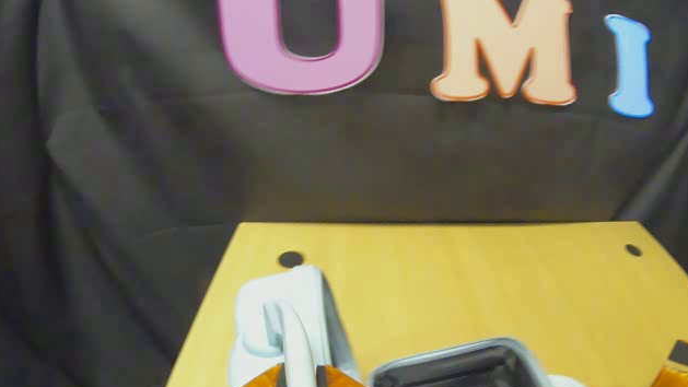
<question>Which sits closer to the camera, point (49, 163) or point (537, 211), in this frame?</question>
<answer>Point (49, 163).</answer>
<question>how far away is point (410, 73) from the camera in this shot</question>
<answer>0.590 m.</answer>
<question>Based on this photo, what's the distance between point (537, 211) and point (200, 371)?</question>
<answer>0.811 m.</answer>
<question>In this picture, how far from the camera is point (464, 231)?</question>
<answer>0.755 m.</answer>
